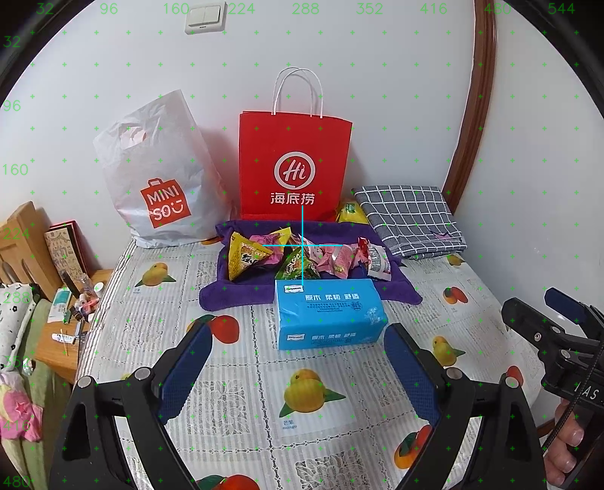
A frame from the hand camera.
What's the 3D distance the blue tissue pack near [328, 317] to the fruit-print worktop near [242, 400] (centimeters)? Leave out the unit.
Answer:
15.7
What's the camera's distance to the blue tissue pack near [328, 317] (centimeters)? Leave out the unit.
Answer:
29.7
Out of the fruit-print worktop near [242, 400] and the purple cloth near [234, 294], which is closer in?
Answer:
fruit-print worktop
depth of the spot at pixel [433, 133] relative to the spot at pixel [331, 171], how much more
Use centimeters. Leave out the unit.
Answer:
7.9
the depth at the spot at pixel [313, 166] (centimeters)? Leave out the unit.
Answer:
45.3
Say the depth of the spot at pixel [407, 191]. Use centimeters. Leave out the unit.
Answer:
61.8
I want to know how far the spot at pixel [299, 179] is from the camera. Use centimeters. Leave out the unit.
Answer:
46.7
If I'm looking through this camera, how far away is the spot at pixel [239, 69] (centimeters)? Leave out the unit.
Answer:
36.5
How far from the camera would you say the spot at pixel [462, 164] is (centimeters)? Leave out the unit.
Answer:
59.0
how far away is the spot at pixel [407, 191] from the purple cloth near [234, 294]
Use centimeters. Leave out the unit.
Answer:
56.8
